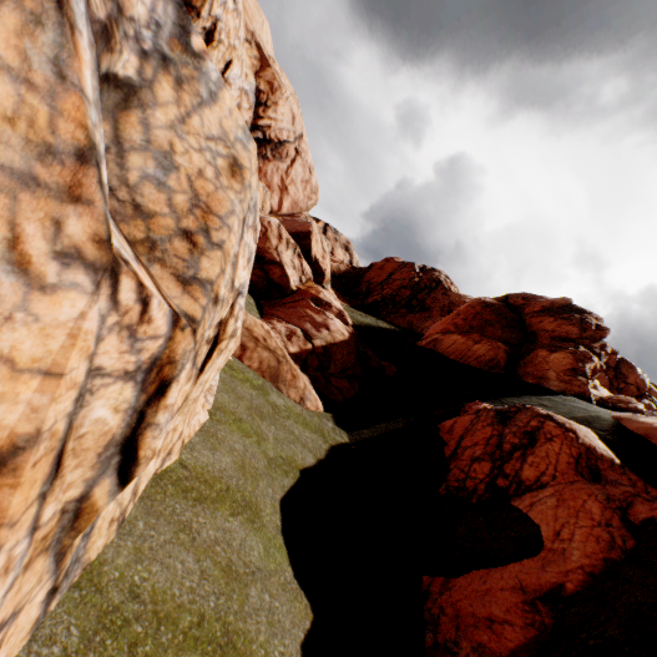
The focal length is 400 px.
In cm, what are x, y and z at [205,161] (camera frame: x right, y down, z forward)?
(-193, -260, 607)

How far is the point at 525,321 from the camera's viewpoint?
98.7 ft

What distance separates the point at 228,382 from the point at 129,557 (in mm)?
7470

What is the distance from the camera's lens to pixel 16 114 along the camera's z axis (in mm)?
2925

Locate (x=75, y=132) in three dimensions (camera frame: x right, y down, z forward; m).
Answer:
(-2.19, -1.70, 3.33)

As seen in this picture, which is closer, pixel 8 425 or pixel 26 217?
pixel 26 217

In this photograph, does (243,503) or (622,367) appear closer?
(243,503)

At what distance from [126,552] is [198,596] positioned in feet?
4.97

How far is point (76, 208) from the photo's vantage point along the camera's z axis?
3496 mm

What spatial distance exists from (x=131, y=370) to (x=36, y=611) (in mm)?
3204

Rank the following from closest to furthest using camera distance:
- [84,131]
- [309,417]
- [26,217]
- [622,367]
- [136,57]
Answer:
[26,217] → [84,131] → [136,57] → [309,417] → [622,367]

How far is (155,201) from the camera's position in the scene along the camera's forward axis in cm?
533

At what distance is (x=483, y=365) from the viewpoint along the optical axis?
28.9 m

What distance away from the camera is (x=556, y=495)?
1270 centimetres

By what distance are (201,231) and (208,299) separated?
3.39 ft

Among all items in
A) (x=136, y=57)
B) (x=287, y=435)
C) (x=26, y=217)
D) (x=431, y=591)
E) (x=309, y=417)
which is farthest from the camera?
(x=309, y=417)

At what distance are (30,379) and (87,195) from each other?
175cm

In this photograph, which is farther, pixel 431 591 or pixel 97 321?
pixel 431 591

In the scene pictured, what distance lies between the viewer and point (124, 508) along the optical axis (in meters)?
6.77

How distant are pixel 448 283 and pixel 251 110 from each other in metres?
40.1

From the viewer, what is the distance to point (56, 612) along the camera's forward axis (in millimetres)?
5349

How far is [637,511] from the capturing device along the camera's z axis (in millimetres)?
11739

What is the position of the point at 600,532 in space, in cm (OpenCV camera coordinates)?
(728, 547, 1114)
